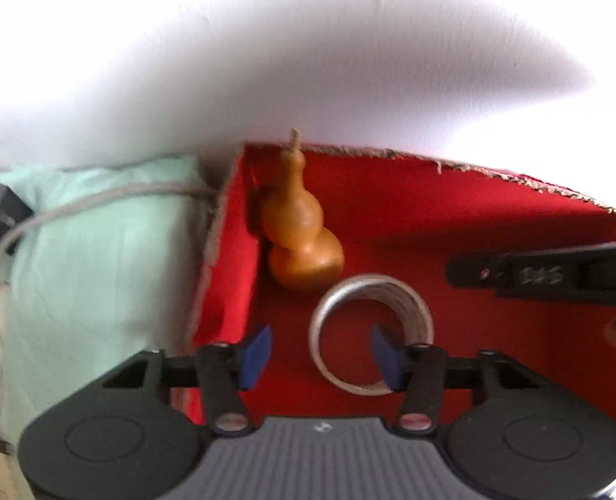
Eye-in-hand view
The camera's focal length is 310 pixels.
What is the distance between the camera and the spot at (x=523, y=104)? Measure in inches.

Approximately 6.2in

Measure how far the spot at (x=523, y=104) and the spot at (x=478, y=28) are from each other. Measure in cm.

Approximately 6.9cm

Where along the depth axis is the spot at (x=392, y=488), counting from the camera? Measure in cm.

Approximately 4.0cm

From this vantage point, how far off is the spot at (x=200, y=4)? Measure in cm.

Approximately 12.3cm

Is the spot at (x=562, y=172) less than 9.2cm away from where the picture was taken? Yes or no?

No

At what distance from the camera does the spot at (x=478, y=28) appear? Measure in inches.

Approximately 4.7in

